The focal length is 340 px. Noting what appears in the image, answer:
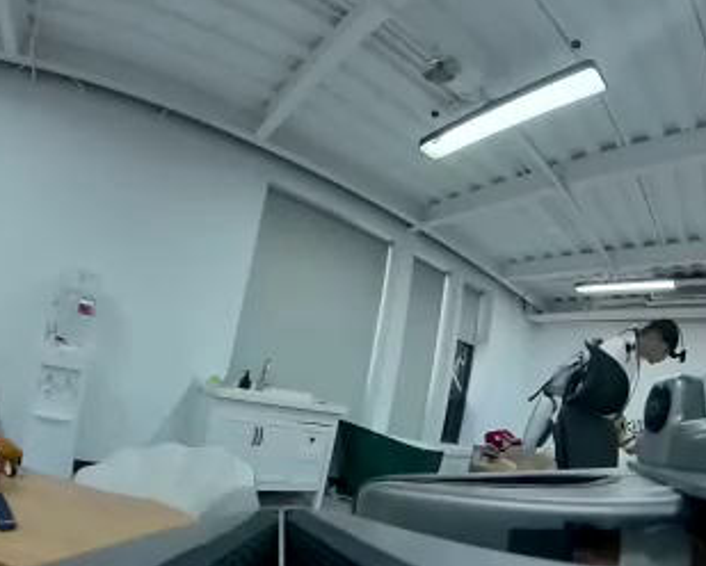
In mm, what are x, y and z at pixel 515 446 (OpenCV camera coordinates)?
(1663, 1537, 3131)

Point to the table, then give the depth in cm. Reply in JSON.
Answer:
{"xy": [62, 535], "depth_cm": 47.7}

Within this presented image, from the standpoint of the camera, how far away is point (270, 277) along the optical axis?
276.9cm

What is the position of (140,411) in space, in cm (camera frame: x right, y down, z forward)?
(-138.0, 82.5, 187.5)

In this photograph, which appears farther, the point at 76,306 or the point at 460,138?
the point at 460,138

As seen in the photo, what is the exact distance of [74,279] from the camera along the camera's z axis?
1576mm

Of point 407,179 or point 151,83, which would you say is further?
point 407,179

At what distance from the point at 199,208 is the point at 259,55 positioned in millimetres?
1116

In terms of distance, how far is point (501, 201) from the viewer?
3000mm

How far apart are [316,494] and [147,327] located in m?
1.667

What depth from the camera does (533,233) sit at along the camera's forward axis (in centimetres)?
379.7

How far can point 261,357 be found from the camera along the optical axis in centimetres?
261.4

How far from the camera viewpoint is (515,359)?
488.1 centimetres

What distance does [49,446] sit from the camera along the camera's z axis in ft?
4.132

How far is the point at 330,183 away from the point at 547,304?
3843 mm

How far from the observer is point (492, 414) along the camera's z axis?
14.609ft

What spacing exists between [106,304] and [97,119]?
133.8cm

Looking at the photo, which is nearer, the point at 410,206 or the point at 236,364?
the point at 236,364
